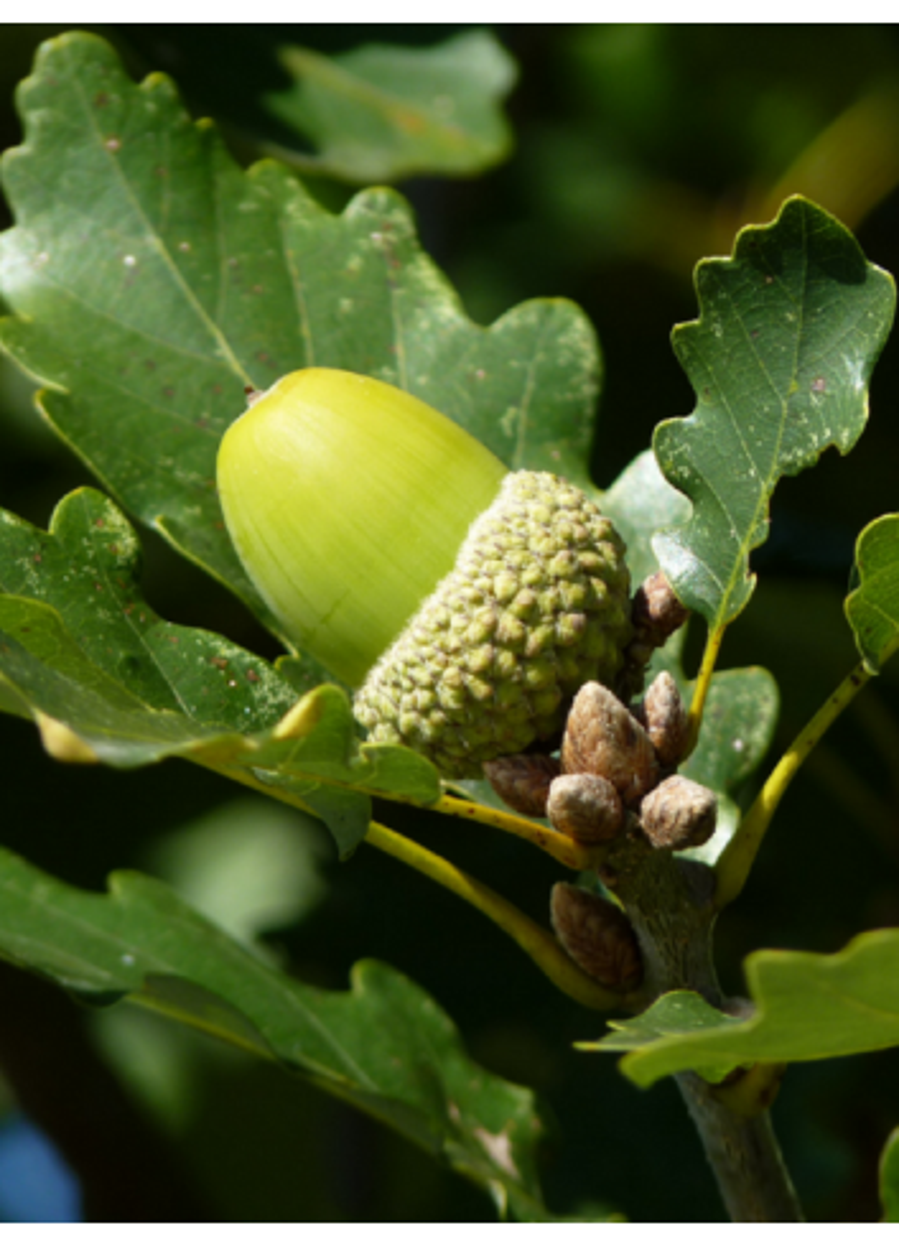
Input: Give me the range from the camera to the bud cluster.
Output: ~0.127m
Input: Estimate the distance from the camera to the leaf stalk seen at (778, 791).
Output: ~0.130m
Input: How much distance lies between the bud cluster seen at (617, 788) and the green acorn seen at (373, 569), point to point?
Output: ~0.021m
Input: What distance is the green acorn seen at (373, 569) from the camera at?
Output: ~0.134m
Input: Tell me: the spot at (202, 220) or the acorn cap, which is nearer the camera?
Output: the acorn cap
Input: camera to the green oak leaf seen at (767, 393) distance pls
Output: ~0.135m
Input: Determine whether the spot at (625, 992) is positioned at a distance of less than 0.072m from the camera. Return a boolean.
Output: false
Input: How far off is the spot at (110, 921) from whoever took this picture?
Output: ~0.158m
